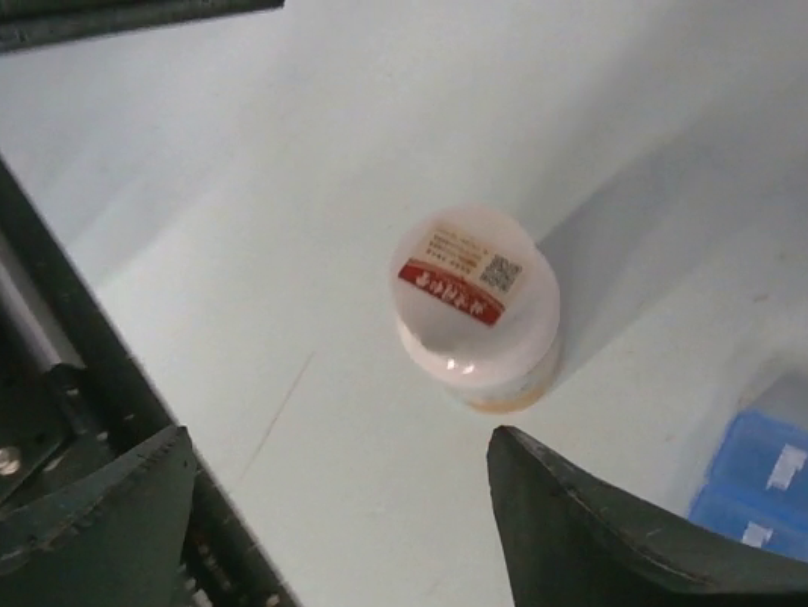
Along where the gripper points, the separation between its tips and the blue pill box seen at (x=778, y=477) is 0.024m.
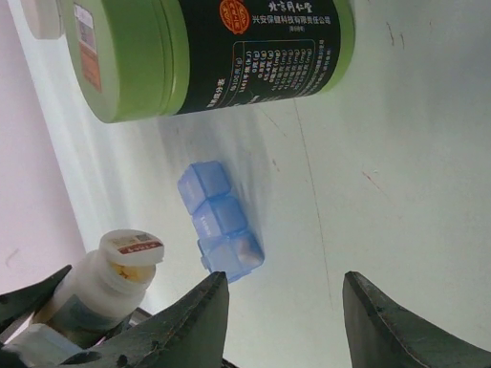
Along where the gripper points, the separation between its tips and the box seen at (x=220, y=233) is 0.098m.
